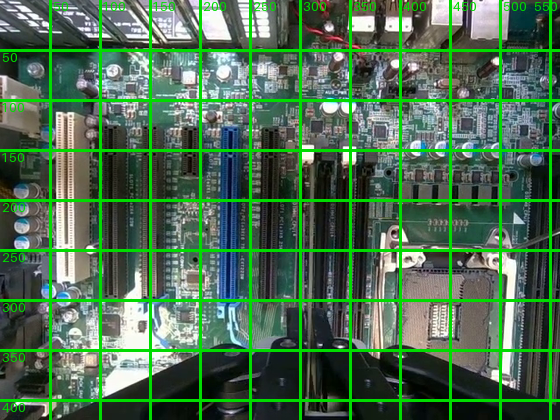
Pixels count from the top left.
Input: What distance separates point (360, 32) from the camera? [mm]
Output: 166 mm
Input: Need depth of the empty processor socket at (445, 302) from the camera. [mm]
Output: 184 mm
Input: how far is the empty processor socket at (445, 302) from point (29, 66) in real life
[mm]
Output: 255 mm
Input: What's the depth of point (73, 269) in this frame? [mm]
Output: 172 mm
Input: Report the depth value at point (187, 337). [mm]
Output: 189 mm
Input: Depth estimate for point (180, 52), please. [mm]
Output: 181 mm
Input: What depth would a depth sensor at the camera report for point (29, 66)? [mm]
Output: 180 mm
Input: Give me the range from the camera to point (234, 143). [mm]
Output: 175 mm
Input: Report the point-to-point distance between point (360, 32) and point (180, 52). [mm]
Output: 93 mm
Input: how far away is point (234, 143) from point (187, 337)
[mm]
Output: 109 mm
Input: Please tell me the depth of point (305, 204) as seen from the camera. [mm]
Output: 183 mm
